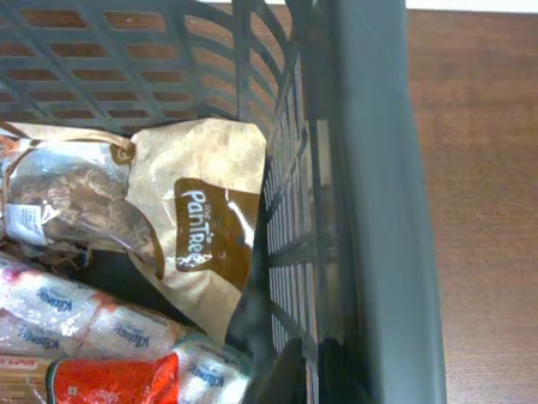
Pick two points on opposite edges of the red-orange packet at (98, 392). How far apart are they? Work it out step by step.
Real size ≈ 6.9 cm
Edges: (49, 392), (177, 392)
Size in the image = 177 − 49 = 128 px
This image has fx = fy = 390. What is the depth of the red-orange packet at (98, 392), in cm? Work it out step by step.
Depth = focal length × real size / size in the image = 390 × 6.9 / 128 = 21.0 cm
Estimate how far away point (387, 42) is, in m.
0.09
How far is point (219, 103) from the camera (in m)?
0.24
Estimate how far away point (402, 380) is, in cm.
8.2
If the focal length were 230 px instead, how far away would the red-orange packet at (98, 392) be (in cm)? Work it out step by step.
Depth = focal length × real size / size in the image = 230 × 6.9 / 128 = 12.4 cm
